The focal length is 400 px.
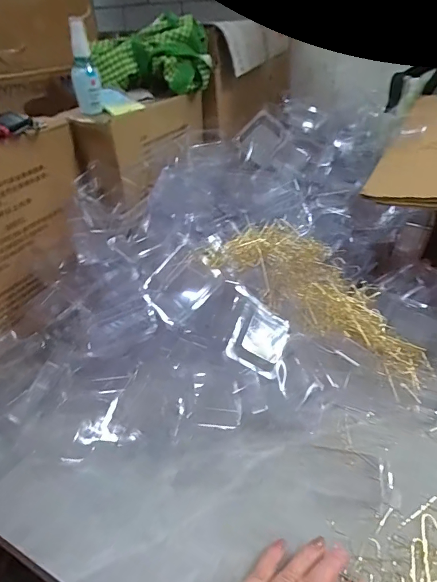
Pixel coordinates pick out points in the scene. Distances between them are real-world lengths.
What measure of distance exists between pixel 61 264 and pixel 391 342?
47.4 cm

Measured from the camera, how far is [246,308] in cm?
50.7

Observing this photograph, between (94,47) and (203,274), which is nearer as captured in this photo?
(203,274)

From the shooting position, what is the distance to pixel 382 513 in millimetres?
370

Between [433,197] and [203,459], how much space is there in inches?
16.67

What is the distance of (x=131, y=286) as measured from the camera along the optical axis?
543 mm

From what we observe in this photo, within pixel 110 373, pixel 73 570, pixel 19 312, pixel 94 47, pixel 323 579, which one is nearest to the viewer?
pixel 323 579

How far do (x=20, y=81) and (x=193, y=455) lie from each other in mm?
697

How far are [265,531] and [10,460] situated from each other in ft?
0.94

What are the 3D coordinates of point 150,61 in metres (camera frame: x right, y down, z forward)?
(-0.117, -0.395, 0.680)

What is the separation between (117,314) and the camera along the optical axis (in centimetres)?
52.8

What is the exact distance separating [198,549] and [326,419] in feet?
0.63

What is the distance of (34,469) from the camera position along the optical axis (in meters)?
0.43

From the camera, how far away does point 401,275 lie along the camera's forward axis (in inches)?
24.63

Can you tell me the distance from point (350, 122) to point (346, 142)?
0.196 ft

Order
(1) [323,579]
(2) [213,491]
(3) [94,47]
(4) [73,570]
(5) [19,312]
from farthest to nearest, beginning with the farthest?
(3) [94,47] > (5) [19,312] > (2) [213,491] > (4) [73,570] > (1) [323,579]

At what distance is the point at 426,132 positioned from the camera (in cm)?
60.9

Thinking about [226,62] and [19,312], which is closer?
[19,312]

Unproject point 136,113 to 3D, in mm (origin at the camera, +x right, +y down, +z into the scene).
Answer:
(-124, -269, 598)

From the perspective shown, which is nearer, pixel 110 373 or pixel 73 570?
pixel 73 570

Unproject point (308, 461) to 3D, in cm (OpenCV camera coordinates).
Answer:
(9.5, 17.9, 41.7)

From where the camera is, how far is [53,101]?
731 millimetres

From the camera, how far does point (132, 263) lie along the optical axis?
21.67 inches
